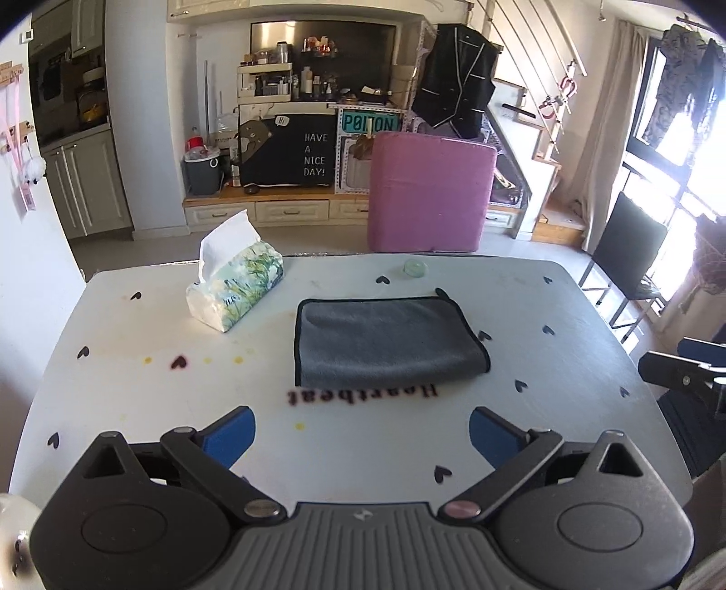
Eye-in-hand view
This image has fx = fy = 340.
[request] Give the 3D distance separating the tissue pack @ (236, 285) and the grey towel @ (385, 341). Use millimetres. A rough figure will do.
[reply] 259
[request] Give the 3D distance separating the spot at pixel (355, 139) and the white table @ (567, 308). Use millimetres. A rough figure will do.
[reply] 1639
[request] Give the 3D distance separating the spot at pixel (612, 177) and the spot at pixel (334, 327). Use millimetres. A rough figure will do.
[reply] 2912
[request] Give the 3D distance separating the spot at pixel (222, 146) and the spot at pixel (389, 273). Use millimetres. A rough figure will do.
[reply] 2034
[request] Give the 3D distance separating the spot at pixel (300, 113) and the spot at pixel (114, 205). Use millimetres. A rough figure will do.
[reply] 1451
[request] Estimate depth: the white table @ (567, 308). Use millimetres. A rough figure will do.
[reply] 671
[request] Estimate how far from the lens the tissue pack @ (236, 285) is. Use millimetres. A rough figure will do.
[reply] 523
